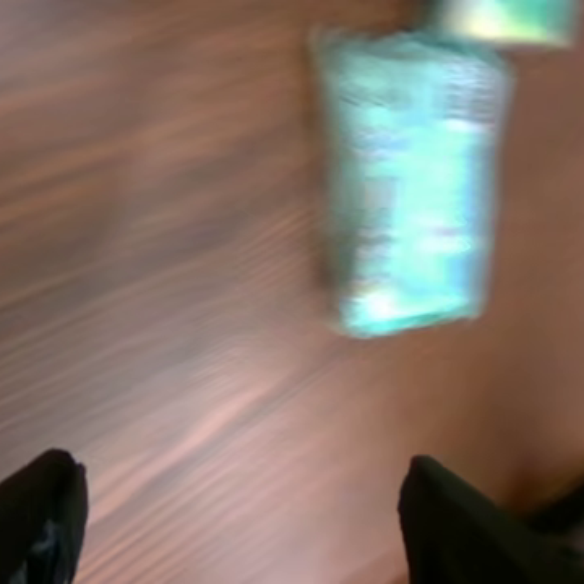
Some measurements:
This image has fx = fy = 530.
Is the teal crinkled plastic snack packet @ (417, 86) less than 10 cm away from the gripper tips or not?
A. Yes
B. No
B
